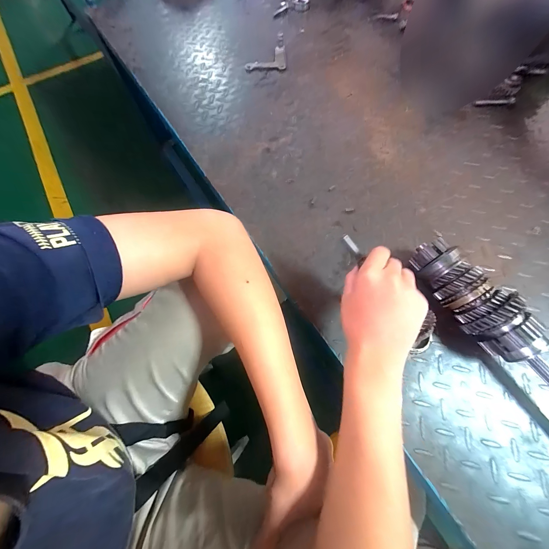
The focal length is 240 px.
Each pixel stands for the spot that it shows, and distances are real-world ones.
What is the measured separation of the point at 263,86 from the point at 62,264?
61.4cm

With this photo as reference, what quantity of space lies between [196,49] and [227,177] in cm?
46.2

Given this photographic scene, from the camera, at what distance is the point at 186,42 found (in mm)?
662

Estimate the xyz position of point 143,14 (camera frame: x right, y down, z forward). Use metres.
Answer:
(-0.379, -0.750, 0.701)

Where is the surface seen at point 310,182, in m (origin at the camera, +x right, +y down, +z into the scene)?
(0.069, -0.178, 0.468)

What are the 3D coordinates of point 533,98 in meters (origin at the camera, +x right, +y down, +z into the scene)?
(0.549, -0.372, 0.514)

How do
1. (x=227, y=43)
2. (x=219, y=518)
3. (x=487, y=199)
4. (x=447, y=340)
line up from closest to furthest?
(x=219, y=518) → (x=447, y=340) → (x=487, y=199) → (x=227, y=43)

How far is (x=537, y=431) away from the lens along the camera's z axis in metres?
0.311

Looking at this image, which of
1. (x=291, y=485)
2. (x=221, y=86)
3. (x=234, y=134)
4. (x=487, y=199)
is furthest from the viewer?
(x=221, y=86)

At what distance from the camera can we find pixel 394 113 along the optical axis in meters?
0.546

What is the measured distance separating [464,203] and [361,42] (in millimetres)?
533

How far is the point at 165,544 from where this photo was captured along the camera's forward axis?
0.303m

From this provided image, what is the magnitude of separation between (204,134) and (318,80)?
0.319 meters

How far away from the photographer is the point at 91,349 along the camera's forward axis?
0.384 meters

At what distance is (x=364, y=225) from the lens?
43.5cm

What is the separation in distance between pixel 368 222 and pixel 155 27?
0.870m

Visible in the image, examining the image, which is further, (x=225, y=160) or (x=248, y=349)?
(x=225, y=160)

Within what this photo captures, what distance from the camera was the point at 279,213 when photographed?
0.443m

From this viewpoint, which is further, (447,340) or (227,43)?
(227,43)

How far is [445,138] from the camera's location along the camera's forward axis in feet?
1.607

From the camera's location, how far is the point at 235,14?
715mm

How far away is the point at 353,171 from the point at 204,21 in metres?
0.684
